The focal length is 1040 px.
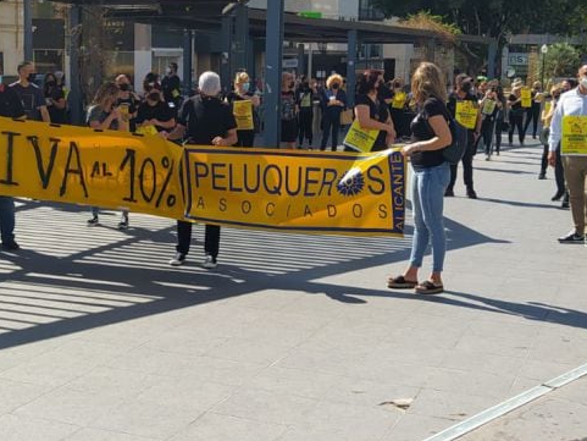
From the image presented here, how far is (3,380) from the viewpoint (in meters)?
5.90

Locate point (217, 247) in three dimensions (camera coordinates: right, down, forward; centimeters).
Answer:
(-70, 25, 952)

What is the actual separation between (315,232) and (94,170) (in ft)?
7.12

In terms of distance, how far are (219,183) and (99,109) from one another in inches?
114

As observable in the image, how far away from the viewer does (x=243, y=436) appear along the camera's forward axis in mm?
5181

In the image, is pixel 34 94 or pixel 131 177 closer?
pixel 131 177

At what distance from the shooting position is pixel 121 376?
607cm

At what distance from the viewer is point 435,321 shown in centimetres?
772

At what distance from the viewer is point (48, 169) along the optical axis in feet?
31.5

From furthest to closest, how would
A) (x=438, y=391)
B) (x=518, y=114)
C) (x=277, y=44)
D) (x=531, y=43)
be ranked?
(x=531, y=43), (x=518, y=114), (x=277, y=44), (x=438, y=391)

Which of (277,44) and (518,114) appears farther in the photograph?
(518,114)

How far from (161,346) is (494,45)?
4159 centimetres

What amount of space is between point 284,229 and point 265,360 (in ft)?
9.27

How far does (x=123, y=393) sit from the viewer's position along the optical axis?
18.9ft

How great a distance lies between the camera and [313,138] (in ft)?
86.9

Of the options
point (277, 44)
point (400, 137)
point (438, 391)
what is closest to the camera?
point (438, 391)

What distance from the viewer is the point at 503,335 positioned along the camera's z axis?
7.39 m

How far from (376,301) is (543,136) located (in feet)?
43.5

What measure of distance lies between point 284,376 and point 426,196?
2.60 meters

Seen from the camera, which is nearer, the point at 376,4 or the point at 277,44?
the point at 277,44

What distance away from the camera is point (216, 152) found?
9330 millimetres

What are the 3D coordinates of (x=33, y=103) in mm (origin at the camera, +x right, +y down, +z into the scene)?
(-3018, -1358, 11833)

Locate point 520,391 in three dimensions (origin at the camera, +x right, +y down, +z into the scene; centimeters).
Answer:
(130, 98, 612)
